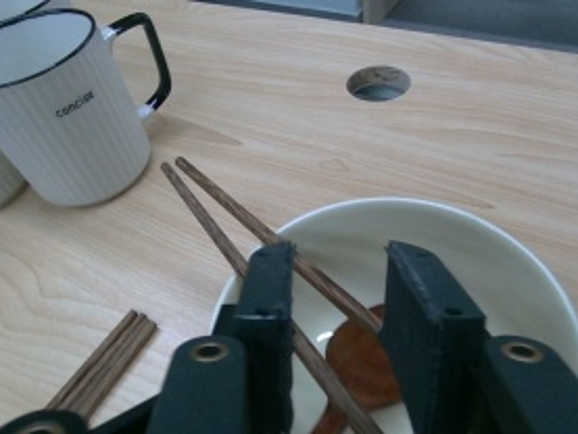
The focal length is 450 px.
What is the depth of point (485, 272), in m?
0.177
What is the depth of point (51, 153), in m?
0.267
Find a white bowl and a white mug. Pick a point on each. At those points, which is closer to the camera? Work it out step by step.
White bowl: pixel (341, 234), depth: about 19.1 cm
White mug: pixel (34, 78), depth: about 23.3 cm
Compare the depths: 19.1 < 23.3
Answer: white bowl
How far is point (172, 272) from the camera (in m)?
0.264
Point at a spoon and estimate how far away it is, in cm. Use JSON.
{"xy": [359, 362], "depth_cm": 17.7}
